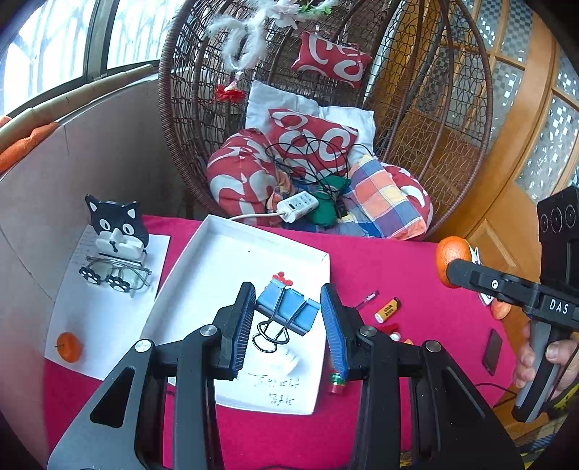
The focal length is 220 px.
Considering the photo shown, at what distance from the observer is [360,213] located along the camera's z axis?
69.7 centimetres

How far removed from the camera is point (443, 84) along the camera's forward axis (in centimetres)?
65.9

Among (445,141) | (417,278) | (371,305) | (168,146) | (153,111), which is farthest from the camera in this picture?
(445,141)

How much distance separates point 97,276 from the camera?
256 mm

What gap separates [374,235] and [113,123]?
2.481 feet

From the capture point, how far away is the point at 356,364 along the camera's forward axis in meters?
0.065

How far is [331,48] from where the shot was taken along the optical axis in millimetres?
633

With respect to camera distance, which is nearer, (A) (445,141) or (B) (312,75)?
(A) (445,141)

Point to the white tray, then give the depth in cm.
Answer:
[216,235], 43.5 cm

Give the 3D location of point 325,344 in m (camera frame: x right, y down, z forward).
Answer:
(0.057, 0.161, 0.301)

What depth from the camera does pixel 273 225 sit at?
538 millimetres

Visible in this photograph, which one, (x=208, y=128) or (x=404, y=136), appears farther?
(x=404, y=136)

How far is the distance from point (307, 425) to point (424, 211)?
620mm

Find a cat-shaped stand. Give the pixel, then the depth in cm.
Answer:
(115, 227), 29.7 cm

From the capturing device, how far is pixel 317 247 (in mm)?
499

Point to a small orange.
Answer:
[68, 347]

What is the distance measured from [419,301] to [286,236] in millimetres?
365

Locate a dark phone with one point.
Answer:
(493,350)

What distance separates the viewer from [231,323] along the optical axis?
83mm

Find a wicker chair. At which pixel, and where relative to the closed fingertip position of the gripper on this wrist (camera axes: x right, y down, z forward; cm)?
(325, 90), offset (18.0, -70.2, 72.1)

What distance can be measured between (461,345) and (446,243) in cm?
49.7

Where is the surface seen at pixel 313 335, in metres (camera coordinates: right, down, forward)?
(0.044, 0.165, 0.345)

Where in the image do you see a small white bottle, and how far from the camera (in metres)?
(291,361), 0.272 metres
